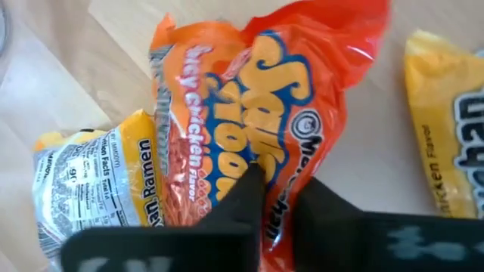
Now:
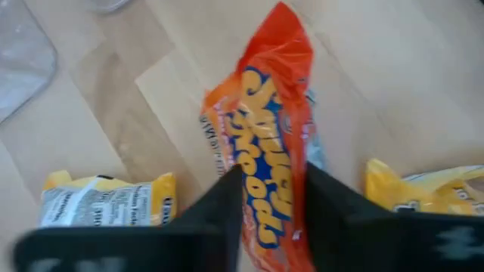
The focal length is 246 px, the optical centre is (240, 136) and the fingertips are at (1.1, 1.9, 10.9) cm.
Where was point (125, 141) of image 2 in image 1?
[100, 87]
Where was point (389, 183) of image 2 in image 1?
[445, 63]
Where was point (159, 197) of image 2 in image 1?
[131, 140]
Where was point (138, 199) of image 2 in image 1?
[106, 146]
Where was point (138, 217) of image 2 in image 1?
[111, 166]
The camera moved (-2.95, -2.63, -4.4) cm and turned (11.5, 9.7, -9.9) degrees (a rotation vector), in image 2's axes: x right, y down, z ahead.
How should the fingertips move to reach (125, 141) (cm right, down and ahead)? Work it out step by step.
In image 1: (100, 87)
Lens distortion: small
With the camera's turn undone = (100, 87) rotated by (-11.5, -9.7, 9.9) degrees = (52, 105)
Parallax in x = 52 - 125 = -73 px
Pixels from centre = 52 - 240 = -188 px
Depth = (focal length * move right - pixels from centre * move ahead) / parallax = (246 * (-2.95) - (-188) * (-4.4)) / (-73) = (-725.7 - 827.2) / (-73) = -1552.9 / (-73) = 21.3 cm
Right of the camera = (x - centre x) * depth / focal length = (125 - 240) * 21.3 / 246 = -10.0 cm
Down from the camera = (y - centre y) * depth / focal length = (141 - 136) * 21.3 / 246 = 0.4 cm
Offset = (right, down, depth) - fingertips = (-10.0, 0.4, 21.3) - (1.1, 1.9, 10.9) = (-11.1, -1.5, 10.4) cm
Is that point where the fingertips would close? no
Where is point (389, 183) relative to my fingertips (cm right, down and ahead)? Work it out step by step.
In image 1: (445, 63)
Lens distortion: small
With the camera's turn undone = (445, 63) rotated by (-11.5, -9.7, 9.9) degrees = (383, 147)
Parallax in y = 147 - 183 = -36 px
Pixels from centre = 147 - 136 = 11 px
Depth = (focal length * move down - pixels from centre * move ahead) / parallax = (246 * (-2.63) - 11 * (-4.4)) / (-36) = (-646.98 - (-48.4)) / (-36) = -598.58 / (-36) = 16.6 cm
Right of the camera = (x - centre x) * depth / focal length = (389 - 240) * 16.6 / 246 = 10.1 cm
Down from the camera = (y - centre y) * depth / focal length = (183 - 136) * 16.6 / 246 = 3.2 cm
Offset = (right, down, depth) - fingertips = (10.1, 3.2, 16.6) - (1.1, 1.9, 10.9) = (9.0, 1.3, 5.7) cm
Is that point where the fingertips would close? no
